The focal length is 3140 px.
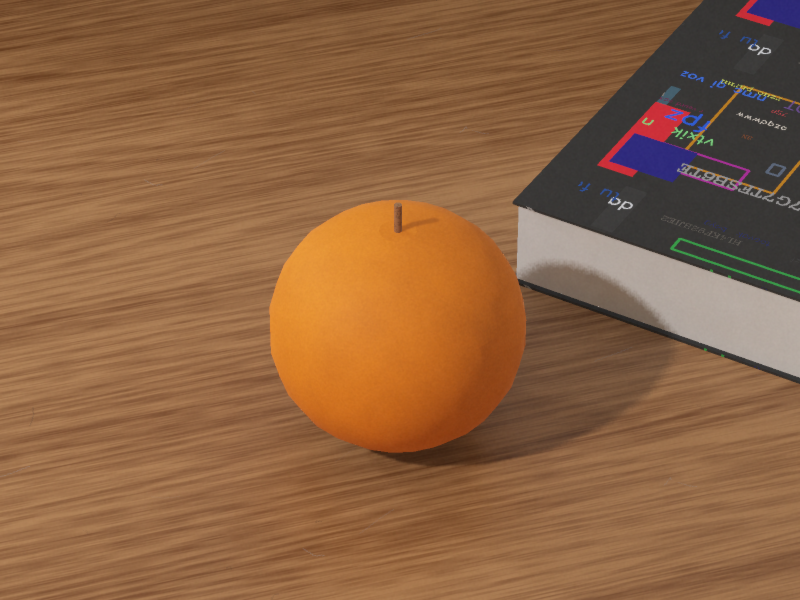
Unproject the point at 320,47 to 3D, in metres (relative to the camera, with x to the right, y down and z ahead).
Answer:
(-0.031, -0.098, 1.216)

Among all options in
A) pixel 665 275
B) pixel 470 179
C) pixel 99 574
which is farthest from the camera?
pixel 470 179

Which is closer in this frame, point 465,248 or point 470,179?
point 465,248

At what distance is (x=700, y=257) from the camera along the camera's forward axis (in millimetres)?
1052

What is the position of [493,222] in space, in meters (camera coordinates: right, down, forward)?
(0.034, -0.028, 1.126)

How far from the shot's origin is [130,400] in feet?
3.431

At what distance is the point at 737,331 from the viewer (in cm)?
105.8

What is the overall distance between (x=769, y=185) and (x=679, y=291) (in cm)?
5.4

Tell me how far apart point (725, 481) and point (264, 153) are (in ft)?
0.789

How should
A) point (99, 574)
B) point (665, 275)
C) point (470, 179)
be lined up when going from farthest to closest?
point (470, 179) → point (665, 275) → point (99, 574)

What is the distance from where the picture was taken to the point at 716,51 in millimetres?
1151

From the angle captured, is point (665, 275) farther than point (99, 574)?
Yes

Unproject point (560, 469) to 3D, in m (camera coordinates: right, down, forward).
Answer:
(0.052, 0.055, 1.019)

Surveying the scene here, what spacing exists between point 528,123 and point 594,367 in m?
0.146

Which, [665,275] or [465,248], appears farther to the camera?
[665,275]

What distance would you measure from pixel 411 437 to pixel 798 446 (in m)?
0.132

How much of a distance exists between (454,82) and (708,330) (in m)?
0.182

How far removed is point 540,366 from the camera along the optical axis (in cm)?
106.1

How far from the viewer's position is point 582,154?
1.099 m

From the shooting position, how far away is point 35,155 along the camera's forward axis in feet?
3.798

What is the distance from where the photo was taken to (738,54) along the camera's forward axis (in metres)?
1.150

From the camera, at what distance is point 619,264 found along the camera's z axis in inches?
42.11

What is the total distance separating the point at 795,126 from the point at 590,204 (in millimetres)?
89
